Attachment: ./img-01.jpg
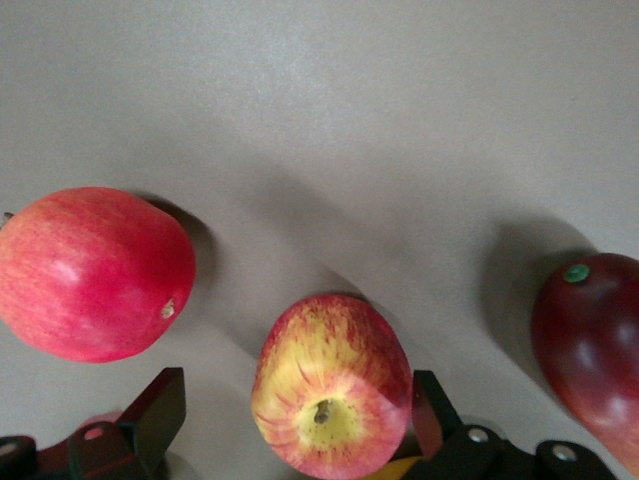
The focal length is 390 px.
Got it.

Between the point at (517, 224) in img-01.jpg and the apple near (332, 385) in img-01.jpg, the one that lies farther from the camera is the point at (517, 224) in img-01.jpg.
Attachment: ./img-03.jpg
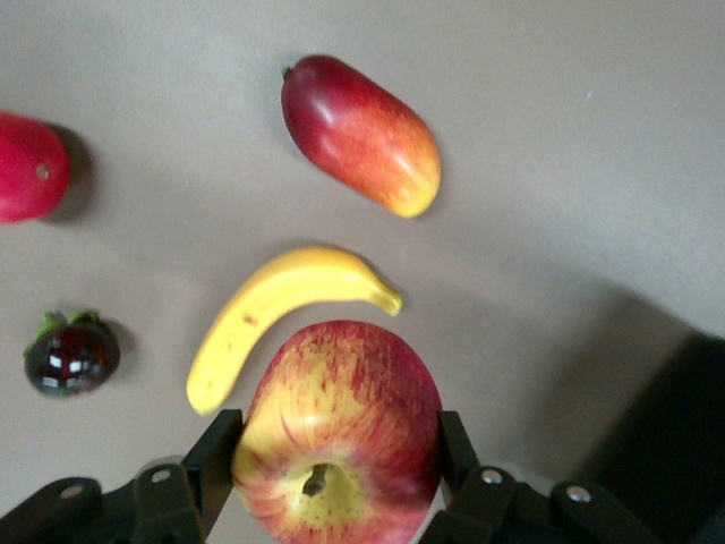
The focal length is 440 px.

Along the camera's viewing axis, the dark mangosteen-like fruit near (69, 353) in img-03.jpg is 32.2 cm out.
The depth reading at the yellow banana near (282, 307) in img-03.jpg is 31.7 cm.
